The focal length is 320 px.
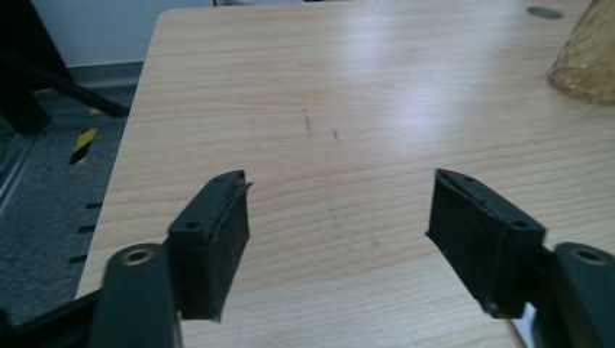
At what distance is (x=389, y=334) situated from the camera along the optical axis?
15.8 centimetres

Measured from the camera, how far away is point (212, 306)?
72 mm

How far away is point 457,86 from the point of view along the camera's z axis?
32.2cm

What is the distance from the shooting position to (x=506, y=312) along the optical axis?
7.5 centimetres

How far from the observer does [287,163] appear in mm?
239

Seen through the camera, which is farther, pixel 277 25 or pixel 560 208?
pixel 277 25

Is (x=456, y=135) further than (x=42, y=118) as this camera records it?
No

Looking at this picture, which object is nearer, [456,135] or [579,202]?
[579,202]

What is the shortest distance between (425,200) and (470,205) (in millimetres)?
141

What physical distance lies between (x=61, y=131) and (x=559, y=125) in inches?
60.65

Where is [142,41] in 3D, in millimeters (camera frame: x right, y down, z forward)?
(-705, -569, 1337)

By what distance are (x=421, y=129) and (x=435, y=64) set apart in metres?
0.126

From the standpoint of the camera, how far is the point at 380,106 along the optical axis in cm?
29.3

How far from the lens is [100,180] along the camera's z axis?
1067 millimetres

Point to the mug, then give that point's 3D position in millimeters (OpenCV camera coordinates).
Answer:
[588, 61], at (262, -106, 293)

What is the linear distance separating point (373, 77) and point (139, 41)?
53.53 inches

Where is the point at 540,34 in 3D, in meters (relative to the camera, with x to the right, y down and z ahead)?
(0.313, -0.189, 0.420)

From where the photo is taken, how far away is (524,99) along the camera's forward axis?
30.9 cm
